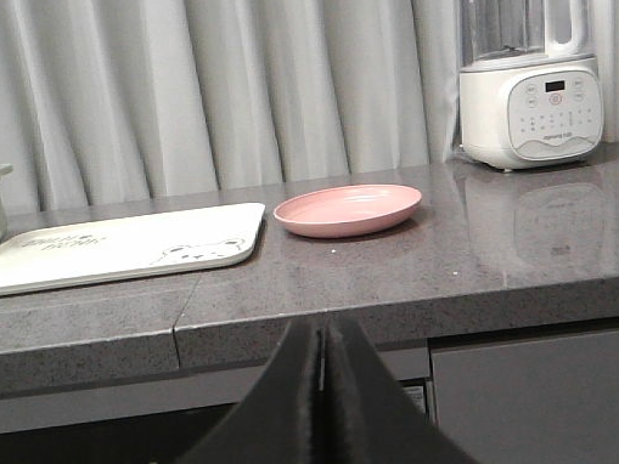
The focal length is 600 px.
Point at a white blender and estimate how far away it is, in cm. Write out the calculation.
Location: (532, 100)
Edge pixels: (462, 55), (592, 51)
Size in the image = √((592 - 462)² + (55 - 51)²) = 130 px
True size ≈ 21.9 cm
Distance = focal length · true size / size in the image = 600 · 21.9 / 130 = 101.1 cm
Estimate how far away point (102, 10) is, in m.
1.088
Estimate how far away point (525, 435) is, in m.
0.591
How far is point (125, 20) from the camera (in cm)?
110.7
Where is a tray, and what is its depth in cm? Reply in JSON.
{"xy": [161, 243], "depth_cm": 81.1}
